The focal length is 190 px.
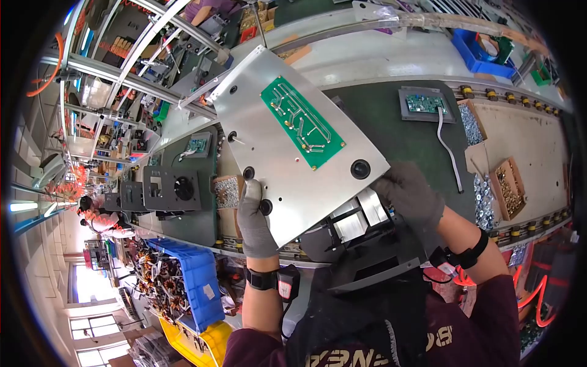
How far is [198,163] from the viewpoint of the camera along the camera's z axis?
925 mm

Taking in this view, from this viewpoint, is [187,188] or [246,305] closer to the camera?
[246,305]

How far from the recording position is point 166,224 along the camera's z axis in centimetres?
102.0

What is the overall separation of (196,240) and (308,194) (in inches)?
25.04

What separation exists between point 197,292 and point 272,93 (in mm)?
838

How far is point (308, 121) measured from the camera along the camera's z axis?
0.917 feet

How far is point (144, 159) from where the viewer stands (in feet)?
4.002

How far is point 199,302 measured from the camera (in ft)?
2.134

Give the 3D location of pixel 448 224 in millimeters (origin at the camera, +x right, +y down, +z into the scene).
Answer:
(218, 54, 205)

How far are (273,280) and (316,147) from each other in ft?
0.753

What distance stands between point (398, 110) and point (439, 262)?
476mm

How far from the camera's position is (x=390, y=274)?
0.735 feet

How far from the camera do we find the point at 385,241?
0.372m

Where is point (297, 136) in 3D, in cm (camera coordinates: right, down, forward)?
(-0.1, -7.9, 28.5)

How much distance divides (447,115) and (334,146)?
50.8 cm

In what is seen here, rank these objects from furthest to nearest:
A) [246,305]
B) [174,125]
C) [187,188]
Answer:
[174,125]
[187,188]
[246,305]

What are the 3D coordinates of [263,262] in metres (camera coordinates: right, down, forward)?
(-0.060, 0.126, 0.295)

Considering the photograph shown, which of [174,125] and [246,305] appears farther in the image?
[174,125]

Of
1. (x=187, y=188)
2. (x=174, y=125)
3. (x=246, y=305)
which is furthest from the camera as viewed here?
(x=174, y=125)

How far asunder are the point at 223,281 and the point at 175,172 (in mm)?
857

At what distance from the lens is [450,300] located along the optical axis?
1.350 feet

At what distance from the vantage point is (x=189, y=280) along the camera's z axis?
0.649m
